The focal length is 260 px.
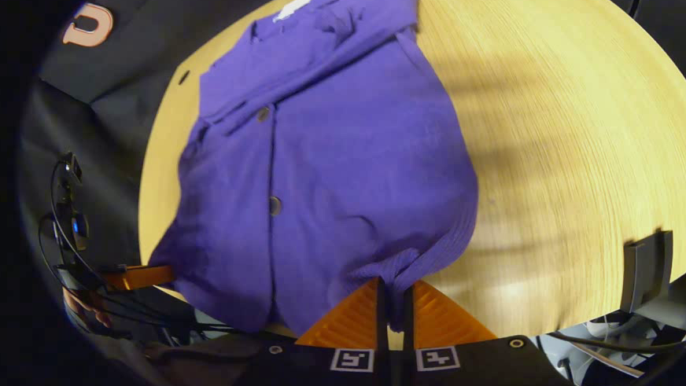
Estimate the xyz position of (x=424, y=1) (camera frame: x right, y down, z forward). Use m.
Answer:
(0.095, -0.292, 0.233)

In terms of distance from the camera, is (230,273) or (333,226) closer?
(333,226)

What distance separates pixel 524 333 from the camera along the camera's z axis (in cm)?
13.5

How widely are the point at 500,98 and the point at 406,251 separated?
6.66 inches

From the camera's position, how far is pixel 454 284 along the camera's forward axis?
0.173m

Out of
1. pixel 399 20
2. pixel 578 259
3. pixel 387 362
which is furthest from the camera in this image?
pixel 399 20

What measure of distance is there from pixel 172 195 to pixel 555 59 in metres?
0.616

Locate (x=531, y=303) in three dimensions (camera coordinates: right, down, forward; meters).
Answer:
(0.141, 0.104, 0.140)

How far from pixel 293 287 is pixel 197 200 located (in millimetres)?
187

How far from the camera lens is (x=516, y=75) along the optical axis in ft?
0.556

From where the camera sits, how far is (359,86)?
0.234m

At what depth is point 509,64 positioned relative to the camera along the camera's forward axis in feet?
0.569

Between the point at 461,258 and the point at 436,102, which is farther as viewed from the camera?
the point at 436,102

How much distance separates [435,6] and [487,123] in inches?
8.33

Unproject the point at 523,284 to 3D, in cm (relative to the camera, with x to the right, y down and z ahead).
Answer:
(13.4, 8.5, 14.6)

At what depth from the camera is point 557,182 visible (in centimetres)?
14.5

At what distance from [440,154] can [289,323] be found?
0.748 feet

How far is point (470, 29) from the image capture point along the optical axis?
198mm

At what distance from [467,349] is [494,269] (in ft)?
0.402

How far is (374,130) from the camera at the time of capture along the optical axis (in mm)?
218

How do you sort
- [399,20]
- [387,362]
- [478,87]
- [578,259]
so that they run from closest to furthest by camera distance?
[387,362] → [578,259] → [478,87] → [399,20]

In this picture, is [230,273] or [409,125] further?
[230,273]

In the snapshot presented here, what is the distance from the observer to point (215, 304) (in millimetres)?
250
